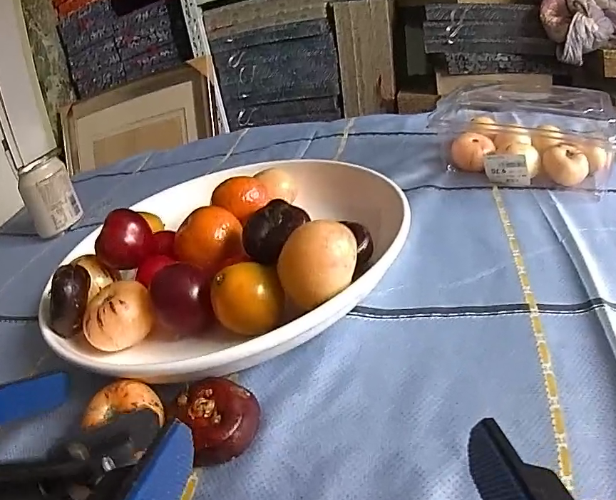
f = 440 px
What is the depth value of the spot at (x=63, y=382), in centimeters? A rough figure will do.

About 19 centimeters.

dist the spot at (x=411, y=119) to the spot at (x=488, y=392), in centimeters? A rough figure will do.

About 42 centimeters.

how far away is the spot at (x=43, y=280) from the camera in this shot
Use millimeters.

About 372 millimeters.

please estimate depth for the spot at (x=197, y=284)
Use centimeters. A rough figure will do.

About 23 centimeters.

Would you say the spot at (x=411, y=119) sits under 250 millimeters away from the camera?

No.

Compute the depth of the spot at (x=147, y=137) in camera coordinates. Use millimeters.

About 1367 millimeters.

